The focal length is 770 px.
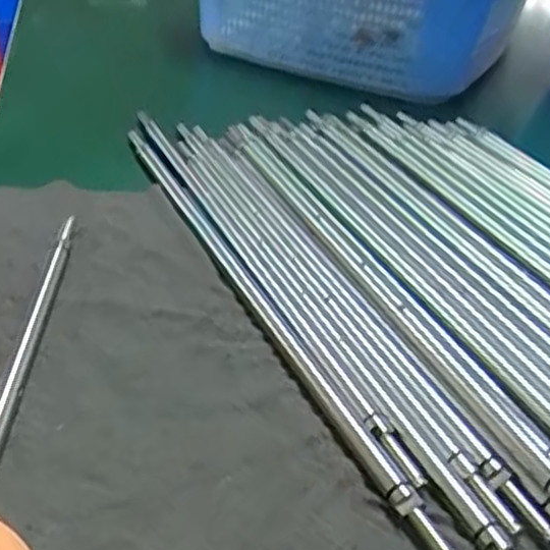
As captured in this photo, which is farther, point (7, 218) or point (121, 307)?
point (7, 218)

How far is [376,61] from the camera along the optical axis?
1.530 ft

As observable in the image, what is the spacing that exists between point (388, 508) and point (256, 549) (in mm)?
40

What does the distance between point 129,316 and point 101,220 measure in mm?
64

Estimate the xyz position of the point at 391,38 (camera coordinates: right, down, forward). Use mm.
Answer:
(69, -139, 449)

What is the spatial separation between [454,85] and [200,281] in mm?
262

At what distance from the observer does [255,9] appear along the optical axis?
18.97 inches

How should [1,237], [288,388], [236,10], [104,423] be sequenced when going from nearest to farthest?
[104,423], [288,388], [1,237], [236,10]

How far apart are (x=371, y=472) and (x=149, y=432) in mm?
65

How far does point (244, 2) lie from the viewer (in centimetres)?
48.1

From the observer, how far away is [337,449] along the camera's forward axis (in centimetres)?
23.0

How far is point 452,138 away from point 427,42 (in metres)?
0.064

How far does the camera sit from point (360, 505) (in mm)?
213

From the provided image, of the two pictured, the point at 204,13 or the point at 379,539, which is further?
the point at 204,13

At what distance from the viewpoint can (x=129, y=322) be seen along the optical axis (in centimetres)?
26.5

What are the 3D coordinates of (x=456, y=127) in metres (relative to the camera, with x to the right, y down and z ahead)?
(0.101, -0.082, 0.426)

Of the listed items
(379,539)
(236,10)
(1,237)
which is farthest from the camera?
(236,10)

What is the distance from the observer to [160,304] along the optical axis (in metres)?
0.275

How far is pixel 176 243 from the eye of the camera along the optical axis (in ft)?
1.016

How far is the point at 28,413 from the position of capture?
22.5 cm

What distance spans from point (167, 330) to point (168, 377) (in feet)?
0.079

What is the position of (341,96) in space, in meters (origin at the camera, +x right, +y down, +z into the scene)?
(0.042, -0.114, 0.487)

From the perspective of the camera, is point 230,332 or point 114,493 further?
point 230,332
